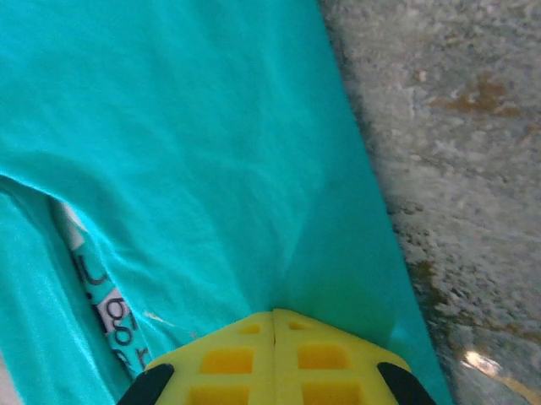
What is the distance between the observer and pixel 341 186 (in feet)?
0.249

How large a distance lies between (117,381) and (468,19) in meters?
0.172

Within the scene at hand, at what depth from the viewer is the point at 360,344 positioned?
0.231 ft

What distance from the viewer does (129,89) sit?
101 mm

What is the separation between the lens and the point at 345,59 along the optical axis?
0.066 meters

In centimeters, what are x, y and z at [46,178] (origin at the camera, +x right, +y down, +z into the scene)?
(-8.5, -0.9, 12.4)

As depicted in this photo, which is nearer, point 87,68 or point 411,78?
point 411,78

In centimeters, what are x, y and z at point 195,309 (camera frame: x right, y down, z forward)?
(-2.6, 3.6, 11.1)

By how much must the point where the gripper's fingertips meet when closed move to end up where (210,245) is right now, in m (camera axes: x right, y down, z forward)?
(-0.020, -0.022, 0.008)

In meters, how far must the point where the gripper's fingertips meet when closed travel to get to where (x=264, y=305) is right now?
0.007

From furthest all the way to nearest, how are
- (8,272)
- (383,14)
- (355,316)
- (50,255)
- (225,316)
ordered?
(8,272) > (50,255) > (225,316) > (355,316) > (383,14)

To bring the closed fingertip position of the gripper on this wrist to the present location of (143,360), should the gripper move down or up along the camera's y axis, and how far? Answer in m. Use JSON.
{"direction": "down", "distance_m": 0.029}

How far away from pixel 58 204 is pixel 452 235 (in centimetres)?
14.4

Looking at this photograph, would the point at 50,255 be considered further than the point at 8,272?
No

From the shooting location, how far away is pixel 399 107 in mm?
63

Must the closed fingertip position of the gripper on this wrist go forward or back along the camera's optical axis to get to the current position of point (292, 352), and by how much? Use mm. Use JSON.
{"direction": "back", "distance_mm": 25}

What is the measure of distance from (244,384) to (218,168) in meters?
0.056

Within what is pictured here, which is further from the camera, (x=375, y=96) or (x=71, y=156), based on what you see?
(x=71, y=156)

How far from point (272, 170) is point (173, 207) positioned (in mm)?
38

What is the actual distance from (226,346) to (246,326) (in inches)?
0.40

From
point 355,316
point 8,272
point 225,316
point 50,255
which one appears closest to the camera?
point 355,316

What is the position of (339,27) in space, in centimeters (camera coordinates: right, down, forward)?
(1.3, -3.5, 6.5)

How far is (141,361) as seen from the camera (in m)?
0.133

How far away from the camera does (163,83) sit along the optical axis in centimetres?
9.5

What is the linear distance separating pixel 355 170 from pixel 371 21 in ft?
0.096

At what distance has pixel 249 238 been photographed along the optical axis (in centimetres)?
9.5

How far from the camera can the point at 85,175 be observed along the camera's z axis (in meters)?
0.118
